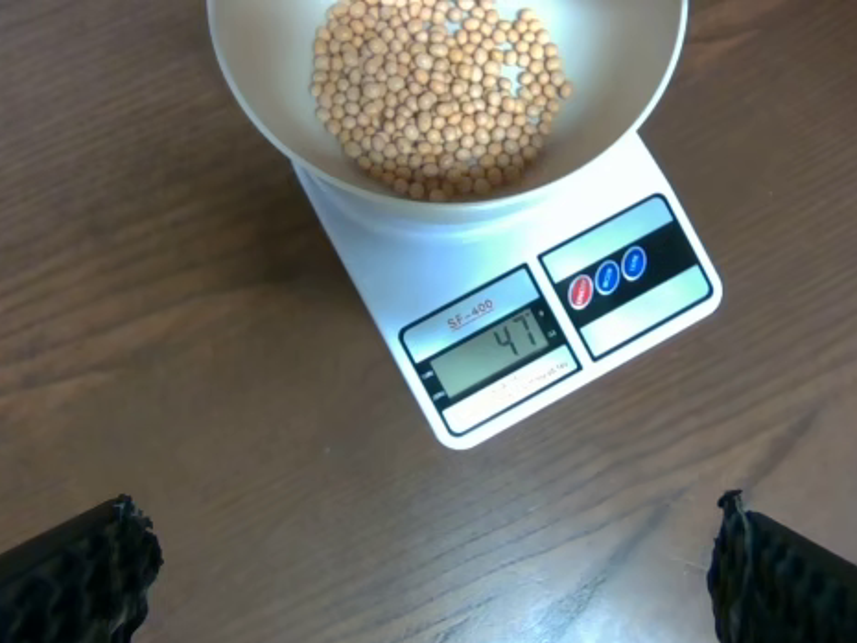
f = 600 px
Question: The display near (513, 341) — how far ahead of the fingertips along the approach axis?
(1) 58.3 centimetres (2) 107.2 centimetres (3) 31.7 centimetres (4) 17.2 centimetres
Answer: 4

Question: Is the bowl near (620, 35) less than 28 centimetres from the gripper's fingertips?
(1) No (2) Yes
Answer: 2

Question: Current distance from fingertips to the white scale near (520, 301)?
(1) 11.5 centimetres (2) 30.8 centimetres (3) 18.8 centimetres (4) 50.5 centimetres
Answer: 3

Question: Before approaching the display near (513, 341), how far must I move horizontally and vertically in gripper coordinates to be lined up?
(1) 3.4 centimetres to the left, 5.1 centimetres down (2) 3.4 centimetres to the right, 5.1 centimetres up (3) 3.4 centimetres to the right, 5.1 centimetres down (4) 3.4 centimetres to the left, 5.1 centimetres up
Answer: 3

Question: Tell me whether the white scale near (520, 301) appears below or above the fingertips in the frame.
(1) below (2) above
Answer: 2

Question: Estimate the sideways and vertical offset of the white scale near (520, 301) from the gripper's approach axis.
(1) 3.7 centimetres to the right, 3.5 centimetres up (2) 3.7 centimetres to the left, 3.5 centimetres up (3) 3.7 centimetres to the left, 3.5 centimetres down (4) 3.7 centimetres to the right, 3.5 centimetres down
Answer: 4

